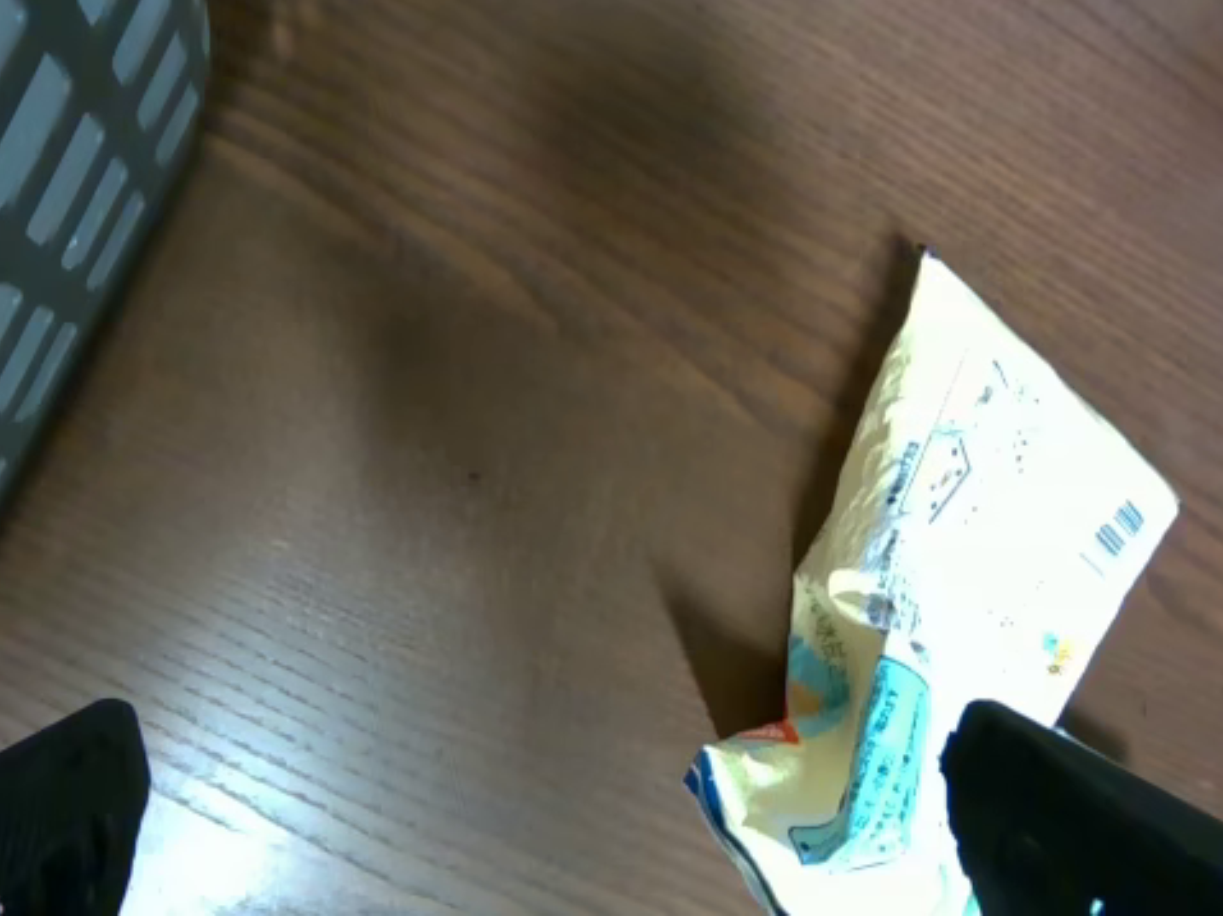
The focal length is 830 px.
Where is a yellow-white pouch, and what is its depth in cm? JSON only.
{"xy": [1001, 518], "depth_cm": 24.8}
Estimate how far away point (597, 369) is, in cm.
27.6
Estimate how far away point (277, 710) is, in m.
0.253
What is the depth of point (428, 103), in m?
0.272
